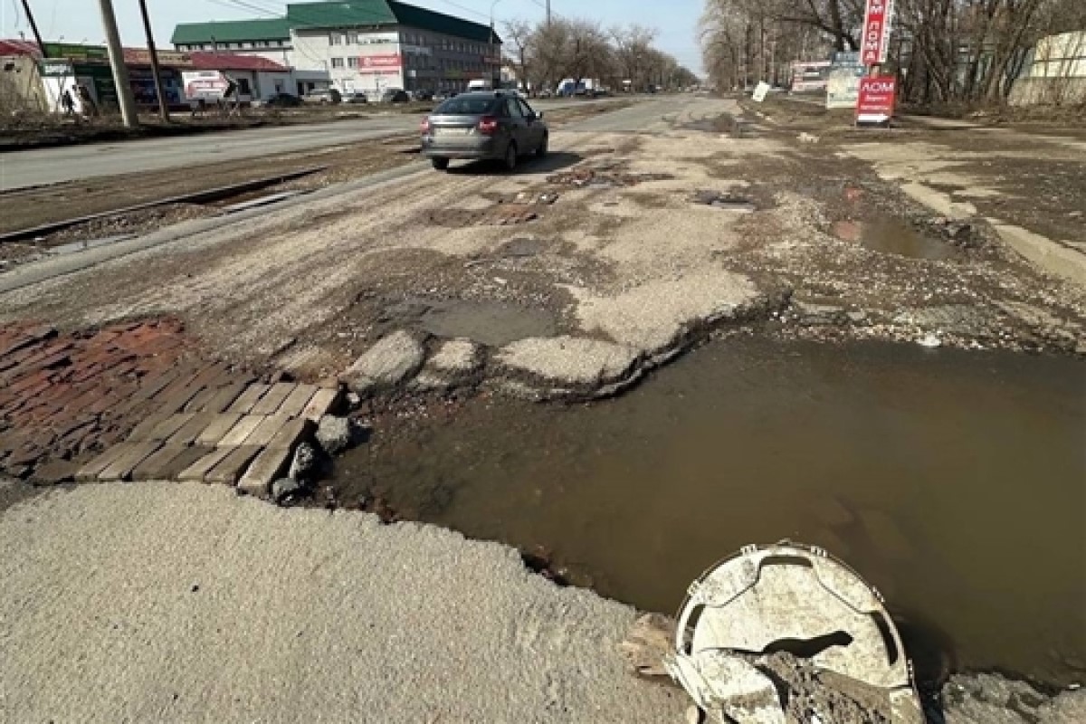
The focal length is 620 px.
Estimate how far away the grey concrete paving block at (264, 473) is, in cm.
304.7
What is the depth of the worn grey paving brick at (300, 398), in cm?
369.9
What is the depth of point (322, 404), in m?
3.65
